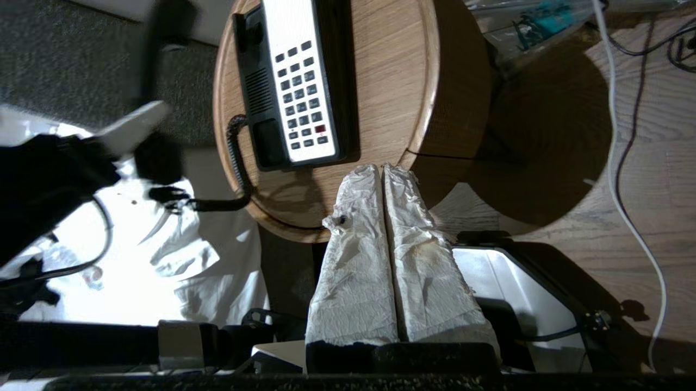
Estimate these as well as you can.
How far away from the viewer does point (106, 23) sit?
27.1 inches
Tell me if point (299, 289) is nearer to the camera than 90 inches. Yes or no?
Yes
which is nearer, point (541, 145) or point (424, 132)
Point (424, 132)
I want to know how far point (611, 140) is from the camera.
28.3 inches
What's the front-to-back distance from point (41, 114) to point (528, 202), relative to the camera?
8.4 inches
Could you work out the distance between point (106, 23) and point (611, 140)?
41.5 inches
